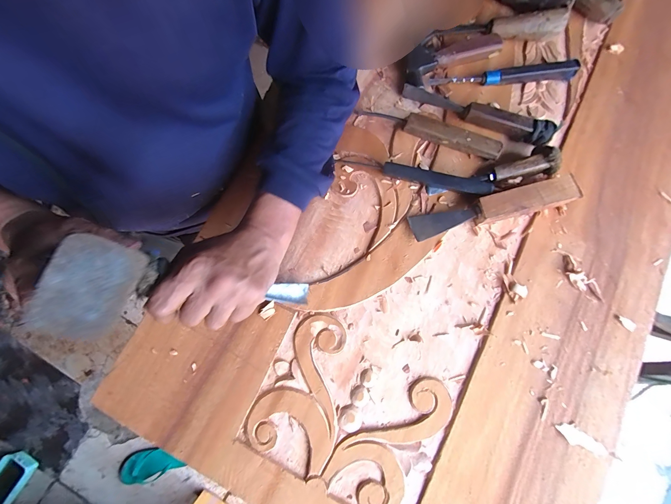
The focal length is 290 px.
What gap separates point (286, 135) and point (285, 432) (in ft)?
1.154

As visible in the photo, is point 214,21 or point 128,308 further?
point 128,308

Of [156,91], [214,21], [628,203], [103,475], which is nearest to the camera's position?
[214,21]

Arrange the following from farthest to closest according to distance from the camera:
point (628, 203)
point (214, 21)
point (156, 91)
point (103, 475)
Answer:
1. point (103, 475)
2. point (628, 203)
3. point (156, 91)
4. point (214, 21)

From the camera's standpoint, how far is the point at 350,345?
0.373 metres

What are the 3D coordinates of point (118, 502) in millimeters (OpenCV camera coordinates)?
(-802, 927, 1069)

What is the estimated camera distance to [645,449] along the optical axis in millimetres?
1051

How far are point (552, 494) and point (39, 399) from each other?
1698 millimetres

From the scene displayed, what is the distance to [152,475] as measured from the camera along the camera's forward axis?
109.3 cm

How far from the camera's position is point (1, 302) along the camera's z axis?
4.217 feet

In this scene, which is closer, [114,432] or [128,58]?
[128,58]

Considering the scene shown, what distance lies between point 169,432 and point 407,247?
376 millimetres

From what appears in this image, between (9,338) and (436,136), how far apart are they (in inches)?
71.97

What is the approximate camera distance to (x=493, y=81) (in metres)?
0.437

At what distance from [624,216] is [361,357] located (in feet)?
1.374

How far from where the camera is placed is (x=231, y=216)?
404mm

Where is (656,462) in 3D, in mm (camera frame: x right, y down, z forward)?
(1195, 785, 1076)

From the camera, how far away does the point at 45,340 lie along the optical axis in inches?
49.18

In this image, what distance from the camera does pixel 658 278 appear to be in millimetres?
388

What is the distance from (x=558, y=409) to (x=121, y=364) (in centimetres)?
54.1

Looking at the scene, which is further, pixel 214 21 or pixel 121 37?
pixel 214 21

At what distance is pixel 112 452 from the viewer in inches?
44.31

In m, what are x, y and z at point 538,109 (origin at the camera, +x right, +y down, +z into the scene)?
(0.313, -0.219, 0.445)
